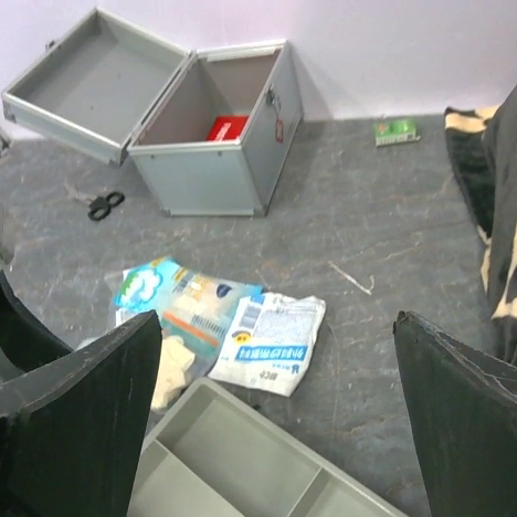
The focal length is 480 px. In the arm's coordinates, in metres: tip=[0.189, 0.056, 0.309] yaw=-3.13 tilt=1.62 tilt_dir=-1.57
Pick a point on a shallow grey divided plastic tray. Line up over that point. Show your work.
Shallow grey divided plastic tray: pixel (230, 475)
Spot straight below the gripper: below the image
Gap right in the image ≈ -0.116 m
Gap up in the image ≈ 0.056 m
Image right, in the arm's axes = (cos(yaw), sin(yaw)) = (cos(-3.13), sin(-3.13)) = (-1.000, -0.012)
Image up, in the arm's axes = (-sin(yaw), cos(yaw)) = (0.012, -1.000)
Move = gap right * image right + gap up * image up = -0.116 * (-1.000, -0.012) + 0.056 * (0.012, -1.000) = (0.117, -0.055) m
Goal = tip + move = (0.189, 0.056) + (0.117, -0.055) = (0.306, 0.001) m
Distance to move = sqrt(0.117^2 + (-0.055)^2) = 0.129 m
Lined up before the move (within 0.02 m)? 0.129 >= 0.02, so no
